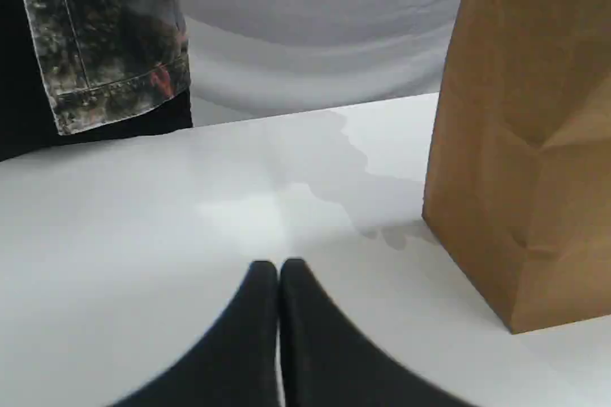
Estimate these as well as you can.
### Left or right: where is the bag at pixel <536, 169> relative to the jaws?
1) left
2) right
2)

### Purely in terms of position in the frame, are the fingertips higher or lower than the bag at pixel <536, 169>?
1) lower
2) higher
1)

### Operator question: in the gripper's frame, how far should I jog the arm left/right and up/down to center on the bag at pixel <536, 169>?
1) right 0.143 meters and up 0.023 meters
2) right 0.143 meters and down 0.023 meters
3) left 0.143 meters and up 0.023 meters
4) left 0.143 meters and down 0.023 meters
2)

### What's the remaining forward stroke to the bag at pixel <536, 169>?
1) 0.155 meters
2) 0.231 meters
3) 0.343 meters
1)

